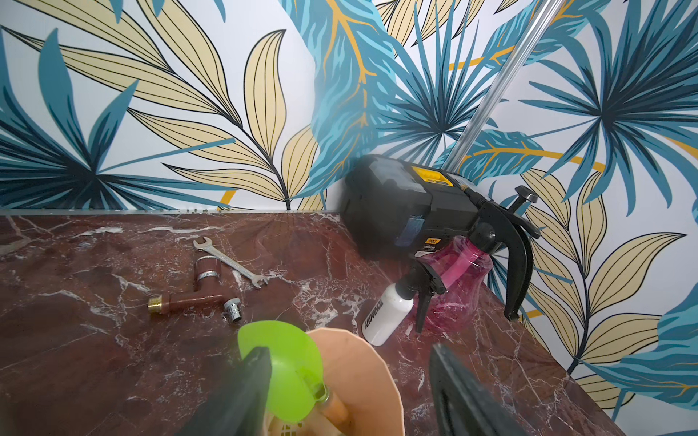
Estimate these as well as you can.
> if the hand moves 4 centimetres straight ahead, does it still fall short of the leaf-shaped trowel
Yes.
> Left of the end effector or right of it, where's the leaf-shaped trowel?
Left.
